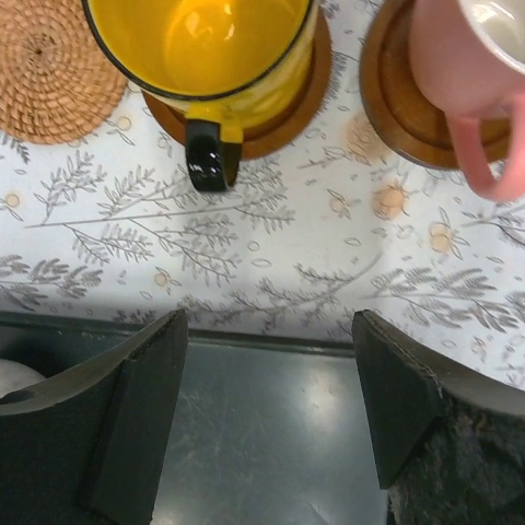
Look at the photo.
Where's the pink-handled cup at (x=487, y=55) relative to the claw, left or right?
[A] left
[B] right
B

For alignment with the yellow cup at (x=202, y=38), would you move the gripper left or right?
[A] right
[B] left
B

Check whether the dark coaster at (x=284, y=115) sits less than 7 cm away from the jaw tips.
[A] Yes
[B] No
B

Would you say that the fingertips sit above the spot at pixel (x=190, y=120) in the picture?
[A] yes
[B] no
B

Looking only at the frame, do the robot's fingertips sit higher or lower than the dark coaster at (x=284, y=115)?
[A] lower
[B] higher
A

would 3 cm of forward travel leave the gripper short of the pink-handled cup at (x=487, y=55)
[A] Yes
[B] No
A

